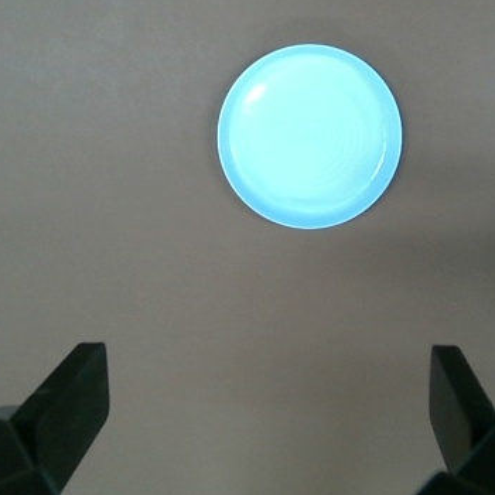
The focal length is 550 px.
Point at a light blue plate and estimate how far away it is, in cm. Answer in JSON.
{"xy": [309, 133], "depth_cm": 56.3}
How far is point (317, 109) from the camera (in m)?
0.560
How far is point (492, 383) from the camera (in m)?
0.599
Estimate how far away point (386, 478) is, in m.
0.608
